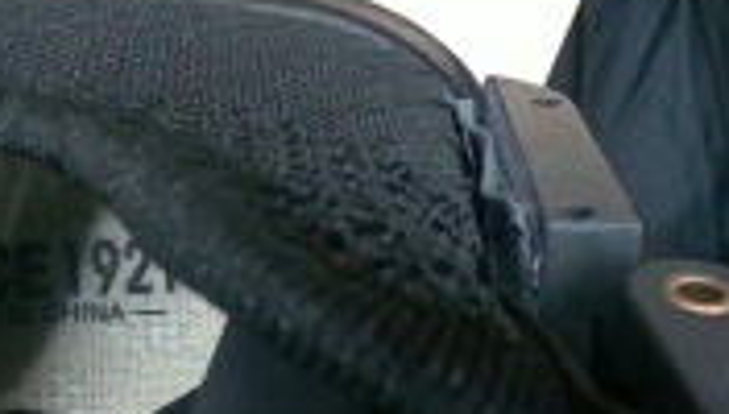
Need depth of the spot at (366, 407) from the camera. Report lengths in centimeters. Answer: 7.1
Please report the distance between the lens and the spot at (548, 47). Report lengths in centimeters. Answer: 37.8
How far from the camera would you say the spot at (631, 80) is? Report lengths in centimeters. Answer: 46.1
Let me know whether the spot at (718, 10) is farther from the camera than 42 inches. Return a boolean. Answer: false
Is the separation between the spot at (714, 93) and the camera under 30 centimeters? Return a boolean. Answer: false
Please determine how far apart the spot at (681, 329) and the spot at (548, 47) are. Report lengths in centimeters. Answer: 31.7
